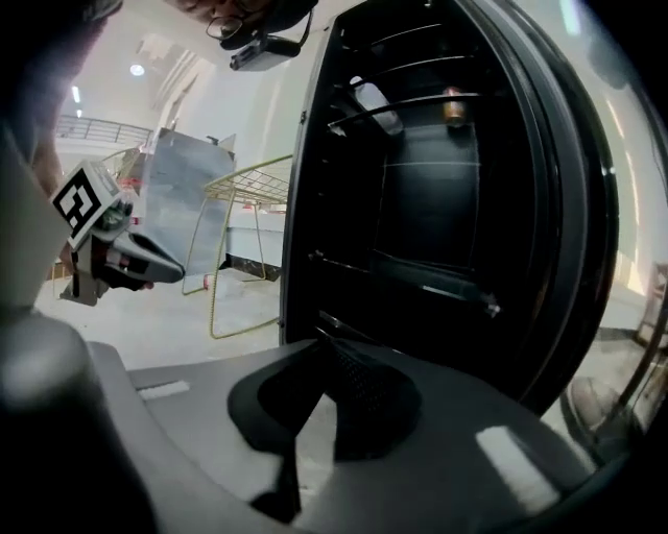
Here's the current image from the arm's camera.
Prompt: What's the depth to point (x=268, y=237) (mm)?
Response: 884 millimetres

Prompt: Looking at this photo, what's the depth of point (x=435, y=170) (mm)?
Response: 363 millimetres

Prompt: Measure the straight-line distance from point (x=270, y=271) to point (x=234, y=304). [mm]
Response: 343 millimetres

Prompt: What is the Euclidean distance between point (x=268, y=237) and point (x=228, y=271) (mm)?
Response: 390 millimetres

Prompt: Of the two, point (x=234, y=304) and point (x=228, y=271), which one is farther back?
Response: point (x=228, y=271)

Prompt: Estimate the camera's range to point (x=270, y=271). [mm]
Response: 900 millimetres

